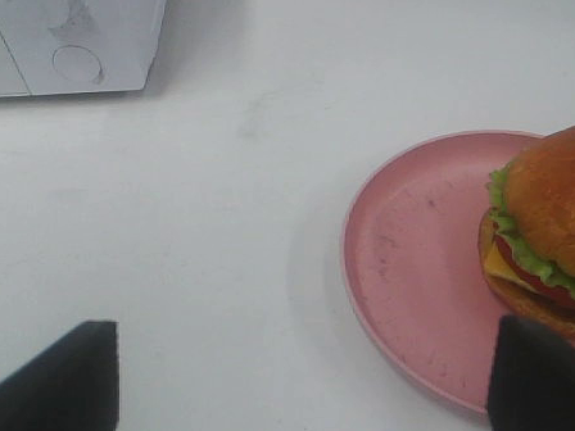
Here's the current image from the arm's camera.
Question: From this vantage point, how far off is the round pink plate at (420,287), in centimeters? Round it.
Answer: 40 centimeters

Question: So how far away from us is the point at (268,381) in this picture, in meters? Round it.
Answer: 0.38 meters

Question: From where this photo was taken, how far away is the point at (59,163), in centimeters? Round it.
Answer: 50 centimeters

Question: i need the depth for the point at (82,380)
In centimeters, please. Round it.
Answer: 10 centimeters

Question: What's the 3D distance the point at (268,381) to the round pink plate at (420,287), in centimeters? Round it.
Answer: 11 centimeters

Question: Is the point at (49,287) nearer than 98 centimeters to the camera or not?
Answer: yes

